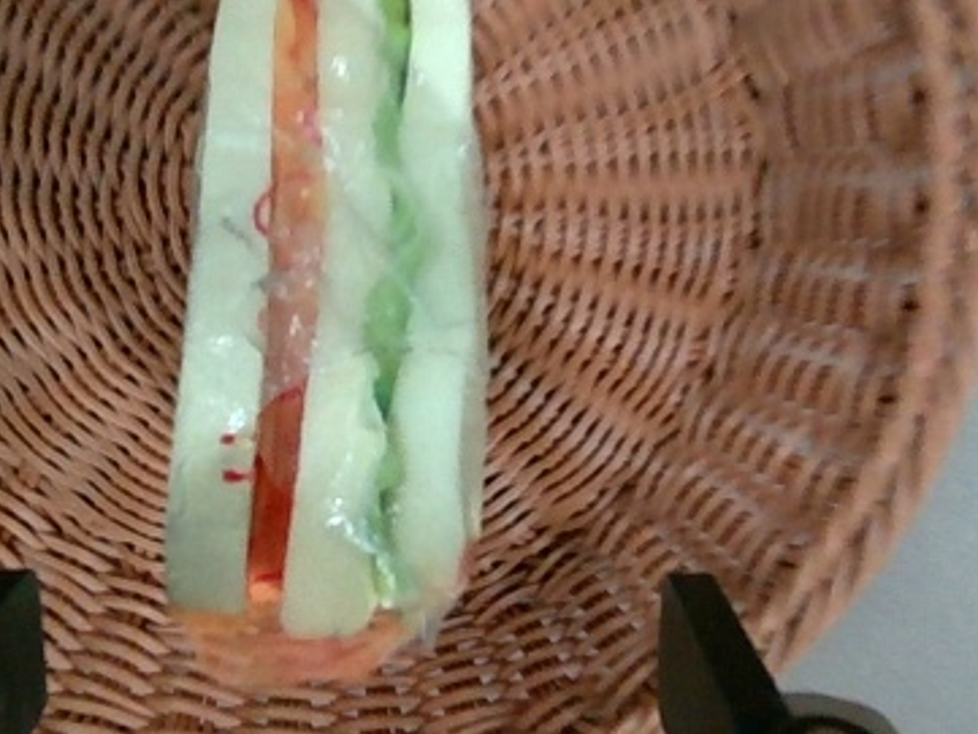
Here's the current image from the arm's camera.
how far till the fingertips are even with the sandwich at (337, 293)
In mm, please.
12 mm
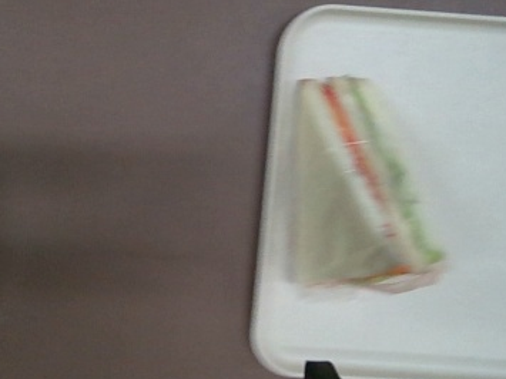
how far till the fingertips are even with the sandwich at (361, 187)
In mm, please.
174 mm
